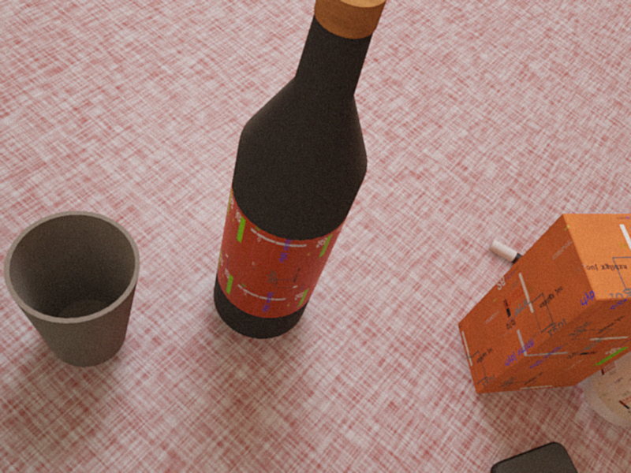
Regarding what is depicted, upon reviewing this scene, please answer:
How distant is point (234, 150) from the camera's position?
601 millimetres

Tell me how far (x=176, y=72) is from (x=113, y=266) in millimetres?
260

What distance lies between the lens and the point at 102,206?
1.770 ft

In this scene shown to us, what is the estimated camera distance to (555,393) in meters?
0.536

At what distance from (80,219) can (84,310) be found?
0.097 m

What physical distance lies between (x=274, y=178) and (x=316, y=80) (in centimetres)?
6.3

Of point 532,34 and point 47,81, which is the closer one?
point 47,81

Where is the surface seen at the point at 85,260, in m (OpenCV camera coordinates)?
(-0.161, 0.017, 0.452)

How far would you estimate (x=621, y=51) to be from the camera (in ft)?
2.662

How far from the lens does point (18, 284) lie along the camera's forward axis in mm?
401

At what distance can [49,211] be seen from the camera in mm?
527

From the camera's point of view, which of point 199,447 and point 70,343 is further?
point 199,447

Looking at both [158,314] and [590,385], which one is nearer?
[158,314]

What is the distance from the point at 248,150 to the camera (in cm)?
35.5

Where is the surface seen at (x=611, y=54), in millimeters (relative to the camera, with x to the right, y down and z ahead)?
(368, -226, 804)

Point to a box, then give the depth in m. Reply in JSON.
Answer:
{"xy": [555, 309], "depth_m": 0.417}

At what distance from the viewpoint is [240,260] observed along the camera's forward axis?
42.3cm

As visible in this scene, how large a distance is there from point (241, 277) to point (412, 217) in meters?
0.221
